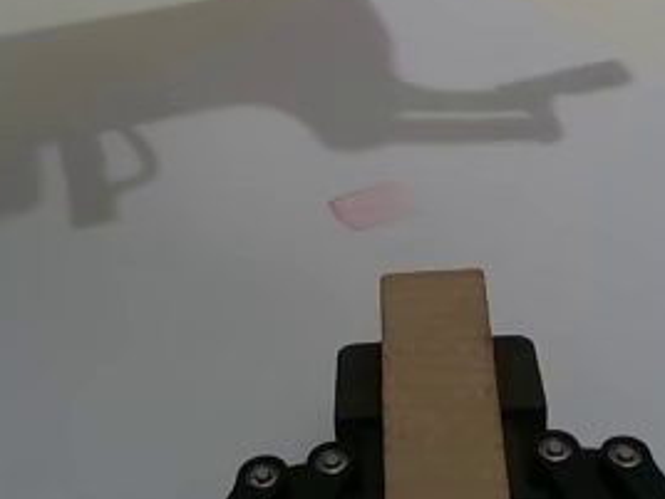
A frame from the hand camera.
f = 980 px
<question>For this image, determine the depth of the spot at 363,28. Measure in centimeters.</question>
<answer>27.6 cm</answer>
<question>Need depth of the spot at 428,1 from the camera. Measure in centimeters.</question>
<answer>28.6 cm</answer>
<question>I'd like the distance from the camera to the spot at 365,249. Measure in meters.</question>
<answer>0.219 m</answer>
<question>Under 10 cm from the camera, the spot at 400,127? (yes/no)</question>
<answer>no</answer>
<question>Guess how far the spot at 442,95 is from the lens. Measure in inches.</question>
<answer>10.0 in</answer>
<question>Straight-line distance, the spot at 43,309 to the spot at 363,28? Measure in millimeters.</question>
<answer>121 mm</answer>
